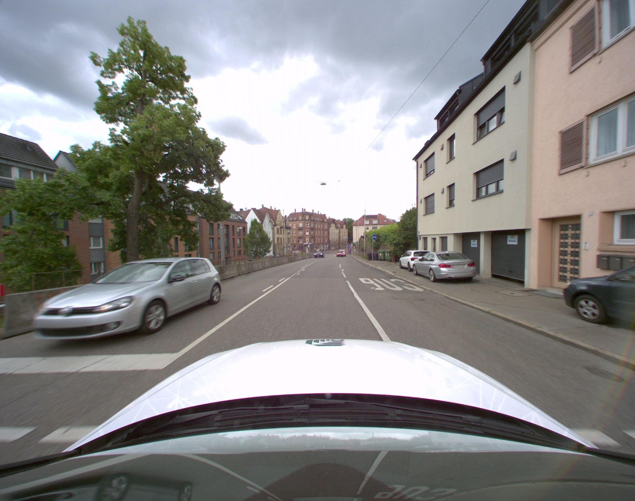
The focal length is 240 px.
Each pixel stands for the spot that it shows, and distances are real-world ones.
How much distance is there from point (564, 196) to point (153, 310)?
11.6 metres

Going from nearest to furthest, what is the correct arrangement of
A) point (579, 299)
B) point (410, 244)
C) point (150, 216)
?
point (579, 299)
point (150, 216)
point (410, 244)

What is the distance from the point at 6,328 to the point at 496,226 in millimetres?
15348

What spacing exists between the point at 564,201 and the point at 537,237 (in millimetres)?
1485

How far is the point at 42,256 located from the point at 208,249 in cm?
3673

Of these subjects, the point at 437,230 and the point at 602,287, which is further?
the point at 437,230

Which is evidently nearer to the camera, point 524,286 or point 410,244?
point 524,286

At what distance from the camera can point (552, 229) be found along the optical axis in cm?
816

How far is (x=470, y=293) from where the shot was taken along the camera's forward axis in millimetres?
8131

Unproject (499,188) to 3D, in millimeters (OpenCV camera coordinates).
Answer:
(7814, -2605, 10437)

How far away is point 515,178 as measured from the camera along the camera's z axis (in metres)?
9.20

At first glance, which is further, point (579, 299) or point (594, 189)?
point (594, 189)

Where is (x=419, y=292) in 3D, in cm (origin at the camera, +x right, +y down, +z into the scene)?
(354, 157, 861)

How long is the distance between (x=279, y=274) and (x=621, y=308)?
14158 mm

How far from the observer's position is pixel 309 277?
13519mm

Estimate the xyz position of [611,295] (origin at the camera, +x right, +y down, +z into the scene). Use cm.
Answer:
(550, 88, 451)

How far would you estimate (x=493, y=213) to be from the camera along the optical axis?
1059 centimetres

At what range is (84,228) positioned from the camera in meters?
24.1

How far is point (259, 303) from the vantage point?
267 inches

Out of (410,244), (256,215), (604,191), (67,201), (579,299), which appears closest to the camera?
(579,299)

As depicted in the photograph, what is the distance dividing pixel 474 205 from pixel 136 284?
13868 millimetres

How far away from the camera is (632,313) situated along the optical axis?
4.20 meters

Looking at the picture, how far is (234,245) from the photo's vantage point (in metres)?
53.7
